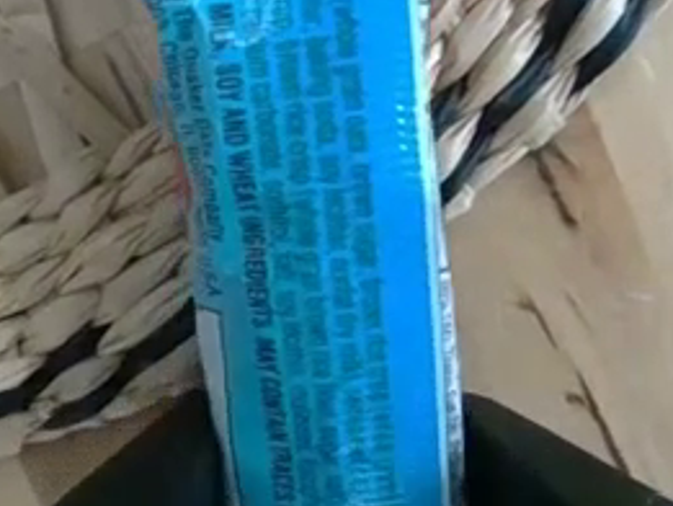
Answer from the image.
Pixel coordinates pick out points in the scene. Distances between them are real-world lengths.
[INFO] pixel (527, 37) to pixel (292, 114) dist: 3.5 centimeters
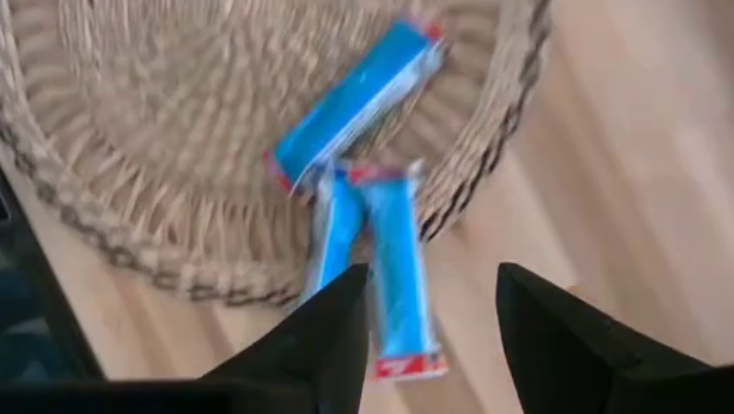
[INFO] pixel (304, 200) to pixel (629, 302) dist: 20.7 centimeters
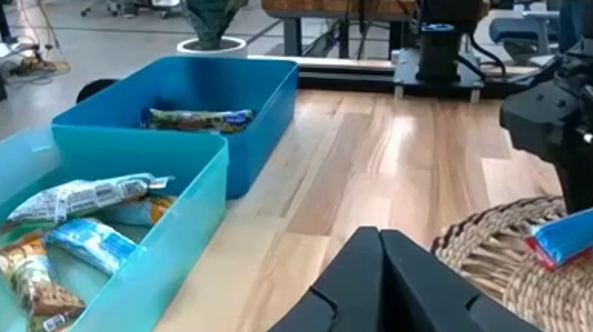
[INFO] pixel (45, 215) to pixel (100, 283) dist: 8.3 centimeters
